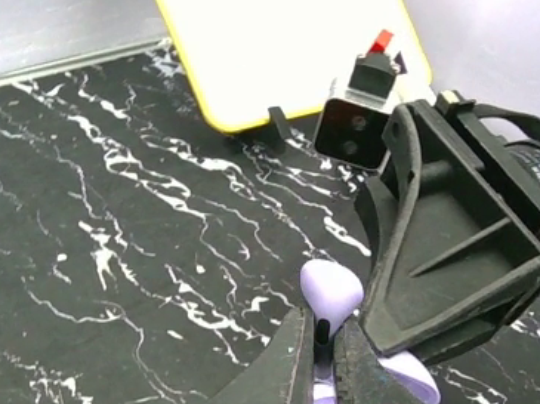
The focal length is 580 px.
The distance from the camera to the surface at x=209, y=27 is 0.52 m.
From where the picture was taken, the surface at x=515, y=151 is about 0.27 m away.
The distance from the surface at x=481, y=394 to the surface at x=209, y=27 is 0.37 m.
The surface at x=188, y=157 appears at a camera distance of 0.51 m.
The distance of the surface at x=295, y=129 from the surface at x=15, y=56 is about 0.26 m.
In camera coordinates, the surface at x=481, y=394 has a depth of 0.38 m.
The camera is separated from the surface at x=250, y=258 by 0.43 m.
